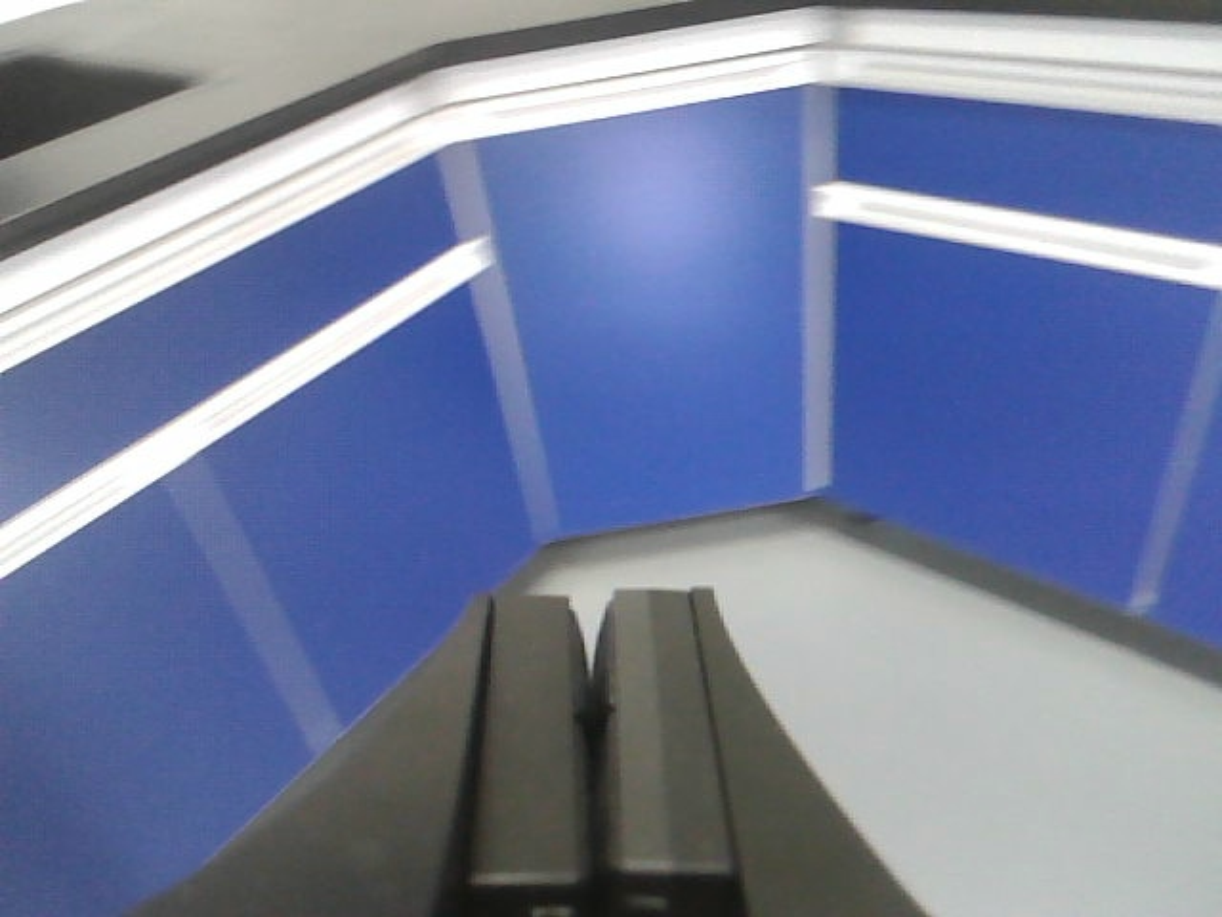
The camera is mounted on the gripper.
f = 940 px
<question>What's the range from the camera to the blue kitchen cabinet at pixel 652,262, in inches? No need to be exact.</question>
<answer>42 inches</answer>
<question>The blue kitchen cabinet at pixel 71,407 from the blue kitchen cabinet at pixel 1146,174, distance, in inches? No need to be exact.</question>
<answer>36 inches</answer>
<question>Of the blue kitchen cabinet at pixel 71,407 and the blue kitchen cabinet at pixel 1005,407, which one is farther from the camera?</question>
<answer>The blue kitchen cabinet at pixel 1005,407</answer>
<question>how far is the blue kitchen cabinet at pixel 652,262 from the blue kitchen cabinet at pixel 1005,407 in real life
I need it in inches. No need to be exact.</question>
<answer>16 inches</answer>
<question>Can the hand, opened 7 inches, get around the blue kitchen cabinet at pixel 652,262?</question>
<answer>No</answer>
